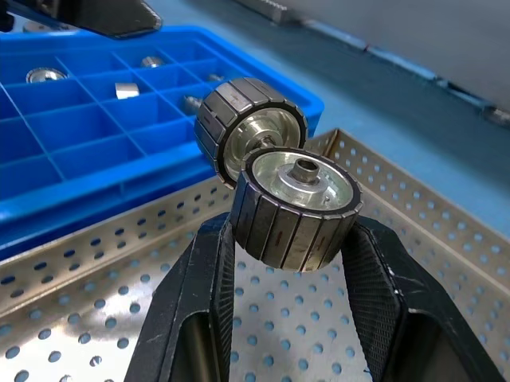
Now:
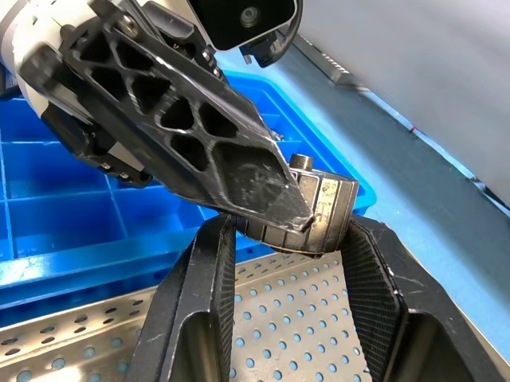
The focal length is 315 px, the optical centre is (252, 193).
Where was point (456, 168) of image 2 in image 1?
[416, 73]
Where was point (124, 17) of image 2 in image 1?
out of view
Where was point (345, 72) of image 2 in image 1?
[284, 8]
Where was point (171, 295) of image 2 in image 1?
on the gripper
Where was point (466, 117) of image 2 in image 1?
[412, 18]
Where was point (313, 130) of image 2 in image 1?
[252, 62]
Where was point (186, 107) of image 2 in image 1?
moved
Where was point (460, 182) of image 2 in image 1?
[422, 85]
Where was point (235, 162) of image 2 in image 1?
moved
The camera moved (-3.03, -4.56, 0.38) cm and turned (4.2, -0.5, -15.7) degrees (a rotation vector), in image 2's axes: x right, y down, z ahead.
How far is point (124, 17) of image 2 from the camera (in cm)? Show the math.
In image 1: out of view, so can't triangulate
Depth by eye ≈ 7.7 cm
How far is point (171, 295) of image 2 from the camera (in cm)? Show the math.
In image 1: it moves with the camera, so can't triangulate
Depth by eye ≈ 6.4 cm
